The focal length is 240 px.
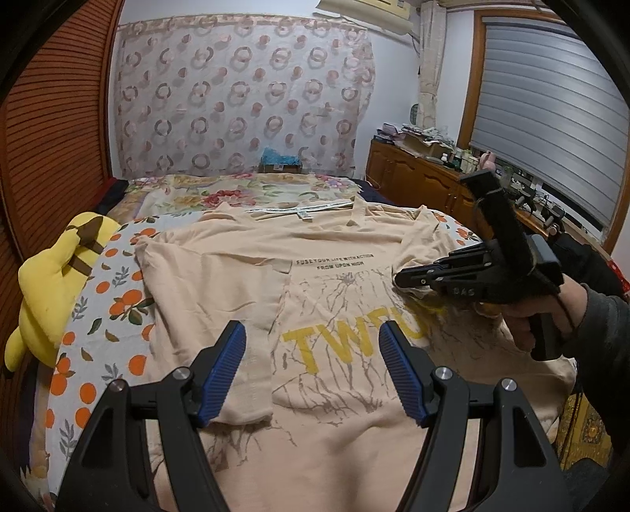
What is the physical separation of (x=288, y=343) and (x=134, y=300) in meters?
0.17

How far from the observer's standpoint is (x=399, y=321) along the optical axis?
0.23 m

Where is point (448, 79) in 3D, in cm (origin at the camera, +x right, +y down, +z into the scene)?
(120.2, -161.8, 143.3)

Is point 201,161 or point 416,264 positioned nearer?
point 416,264

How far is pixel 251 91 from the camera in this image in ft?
5.10

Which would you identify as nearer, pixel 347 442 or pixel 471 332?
pixel 347 442

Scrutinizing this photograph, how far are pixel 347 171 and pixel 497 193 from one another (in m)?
2.23

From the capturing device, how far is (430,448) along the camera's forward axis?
0.04 meters

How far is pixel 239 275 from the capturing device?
24.9 cm

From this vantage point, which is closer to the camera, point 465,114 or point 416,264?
point 416,264

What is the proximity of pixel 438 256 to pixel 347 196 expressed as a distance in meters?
1.01

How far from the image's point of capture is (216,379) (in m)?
0.07

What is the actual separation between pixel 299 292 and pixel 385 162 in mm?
2091

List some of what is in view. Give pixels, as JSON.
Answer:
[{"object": "bed", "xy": [99, 335]}]

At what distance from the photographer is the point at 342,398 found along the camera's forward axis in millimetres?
155

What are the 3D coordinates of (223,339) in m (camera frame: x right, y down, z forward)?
(-0.039, 0.033, 0.095)

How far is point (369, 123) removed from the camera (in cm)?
200.4

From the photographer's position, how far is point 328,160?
2094 mm
